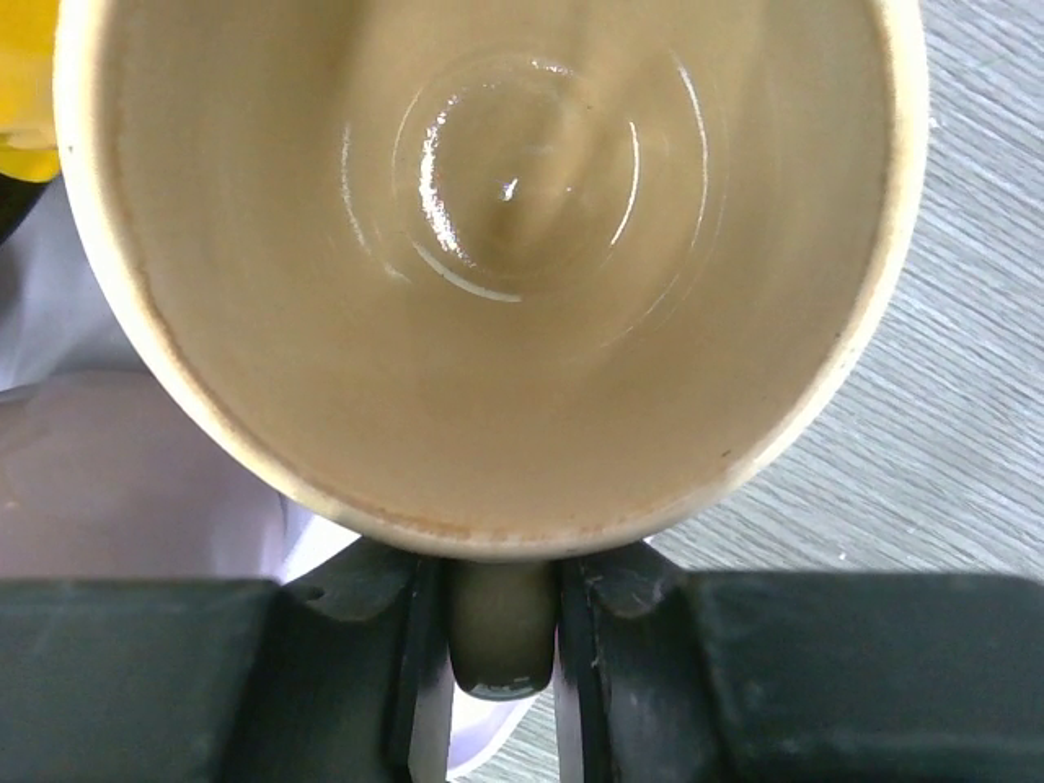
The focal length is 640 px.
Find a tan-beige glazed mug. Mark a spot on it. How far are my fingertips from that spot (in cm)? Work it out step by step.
Where the fingertips would meet: at (503, 475), depth ≈ 14.9 cm
Tan-beige glazed mug: at (506, 276), depth ≈ 14.3 cm
Forward = object depth - fingertip depth = 14.3 - 14.9 = -0.6 cm
Right of the fingertips ≈ 0.1 cm
Down from the fingertips ≈ -4.5 cm
Distance = √(forward² + right² + down²) = √((-0.6)² + 0.1² + (-4.5)²) = 4.5 cm
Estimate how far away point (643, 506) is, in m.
0.081
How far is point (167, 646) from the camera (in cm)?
3.2
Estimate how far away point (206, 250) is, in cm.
8.7
